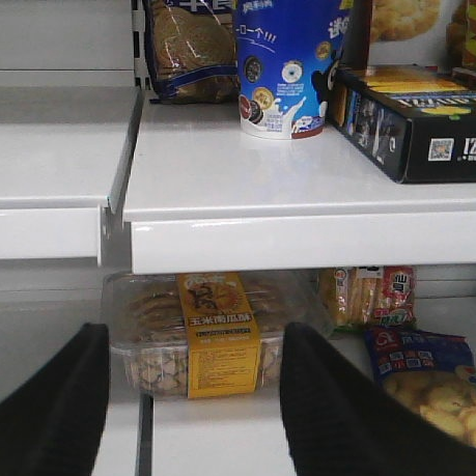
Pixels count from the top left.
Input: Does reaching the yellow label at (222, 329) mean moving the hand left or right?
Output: right
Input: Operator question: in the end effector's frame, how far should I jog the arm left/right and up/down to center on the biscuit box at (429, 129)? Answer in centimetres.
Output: 13.2 centimetres to the right, 2.1 centimetres up
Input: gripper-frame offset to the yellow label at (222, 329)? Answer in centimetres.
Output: 3.0 centimetres to the right, 20.2 centimetres down, 33.9 centimetres forward
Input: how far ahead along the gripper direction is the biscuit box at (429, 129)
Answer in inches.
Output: 7.4 inches
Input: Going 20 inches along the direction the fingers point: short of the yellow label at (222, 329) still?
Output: no
